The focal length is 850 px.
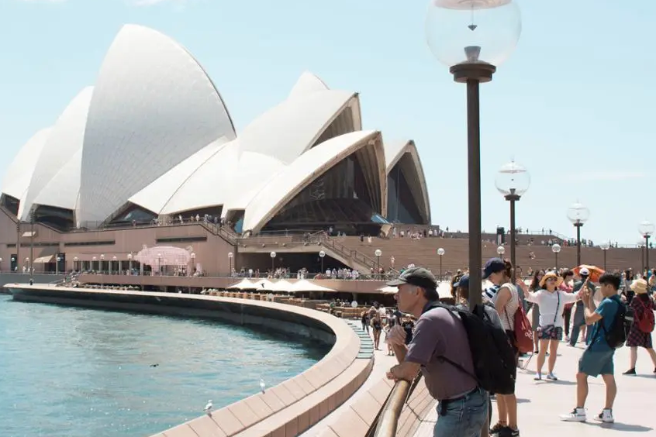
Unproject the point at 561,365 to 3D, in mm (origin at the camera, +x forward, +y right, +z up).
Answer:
(10725, 2853, -1801)

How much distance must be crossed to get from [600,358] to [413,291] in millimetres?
3803

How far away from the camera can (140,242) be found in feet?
178

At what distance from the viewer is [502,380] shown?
334 cm

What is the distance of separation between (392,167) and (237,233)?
13.4 meters

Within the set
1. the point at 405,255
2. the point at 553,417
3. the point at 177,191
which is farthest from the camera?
the point at 177,191

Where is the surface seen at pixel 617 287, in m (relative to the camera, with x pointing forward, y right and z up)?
(7.06, 2.33, -0.55)

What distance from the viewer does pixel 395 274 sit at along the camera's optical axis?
33.1 m

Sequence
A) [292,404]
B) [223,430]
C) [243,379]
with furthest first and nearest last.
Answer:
[243,379] → [292,404] → [223,430]

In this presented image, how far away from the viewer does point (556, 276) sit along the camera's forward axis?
32.0ft

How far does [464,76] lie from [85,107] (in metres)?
65.9

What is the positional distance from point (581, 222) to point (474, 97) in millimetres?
11924

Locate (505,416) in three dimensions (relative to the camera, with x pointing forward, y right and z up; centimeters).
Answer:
(606, 123, -138)

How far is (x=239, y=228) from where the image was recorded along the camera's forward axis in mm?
48759

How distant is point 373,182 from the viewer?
166 ft

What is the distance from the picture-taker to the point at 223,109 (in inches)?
2252

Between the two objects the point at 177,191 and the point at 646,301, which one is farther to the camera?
the point at 177,191

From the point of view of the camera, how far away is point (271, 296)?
109ft

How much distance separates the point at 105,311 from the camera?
136ft

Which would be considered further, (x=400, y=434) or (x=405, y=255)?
(x=405, y=255)

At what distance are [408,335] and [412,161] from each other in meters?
53.8

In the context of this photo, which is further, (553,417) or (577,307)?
(577,307)

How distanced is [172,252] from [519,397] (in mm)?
42350
